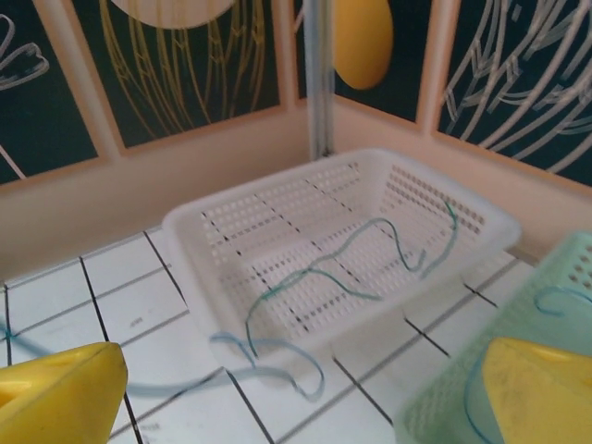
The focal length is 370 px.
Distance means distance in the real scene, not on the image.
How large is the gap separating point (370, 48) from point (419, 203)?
0.302 m

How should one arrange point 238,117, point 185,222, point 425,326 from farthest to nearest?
point 238,117
point 185,222
point 425,326

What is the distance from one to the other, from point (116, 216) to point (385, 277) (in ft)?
1.541

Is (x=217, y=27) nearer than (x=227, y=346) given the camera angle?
No

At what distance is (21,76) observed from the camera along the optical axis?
48.5cm

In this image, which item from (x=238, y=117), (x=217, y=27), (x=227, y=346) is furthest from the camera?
(x=238, y=117)

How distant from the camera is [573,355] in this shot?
3.07 inches

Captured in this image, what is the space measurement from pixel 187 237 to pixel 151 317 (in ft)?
0.366

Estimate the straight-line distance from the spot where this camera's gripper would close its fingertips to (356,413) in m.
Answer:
0.298

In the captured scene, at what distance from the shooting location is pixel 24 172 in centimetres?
53.6

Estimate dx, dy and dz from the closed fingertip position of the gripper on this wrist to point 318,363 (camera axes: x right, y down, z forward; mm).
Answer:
(22, 113, 295)

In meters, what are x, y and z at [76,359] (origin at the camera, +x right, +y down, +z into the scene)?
(-0.049, 0.030, 0.081)

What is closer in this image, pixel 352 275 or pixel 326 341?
pixel 326 341

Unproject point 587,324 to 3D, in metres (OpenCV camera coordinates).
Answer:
(0.326, 0.110, 0.404)

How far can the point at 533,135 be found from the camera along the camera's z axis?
459 mm

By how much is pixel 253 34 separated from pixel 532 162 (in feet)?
1.596

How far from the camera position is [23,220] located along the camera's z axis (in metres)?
0.561

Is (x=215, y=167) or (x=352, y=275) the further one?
(x=215, y=167)

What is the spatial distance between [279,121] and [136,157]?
29.0 centimetres

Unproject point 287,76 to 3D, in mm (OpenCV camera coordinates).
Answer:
(-17, -292, 712)

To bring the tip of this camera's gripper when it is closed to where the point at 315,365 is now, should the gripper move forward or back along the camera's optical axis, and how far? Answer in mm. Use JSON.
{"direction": "forward", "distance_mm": 291}

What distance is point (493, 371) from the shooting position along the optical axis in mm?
88

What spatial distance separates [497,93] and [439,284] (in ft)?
0.977

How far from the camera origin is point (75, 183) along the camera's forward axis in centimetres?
58.0

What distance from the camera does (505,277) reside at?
0.471 meters

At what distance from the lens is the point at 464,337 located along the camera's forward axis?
40.6 cm

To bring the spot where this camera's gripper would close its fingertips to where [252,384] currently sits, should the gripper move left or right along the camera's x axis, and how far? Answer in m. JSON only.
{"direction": "left", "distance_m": 0.046}
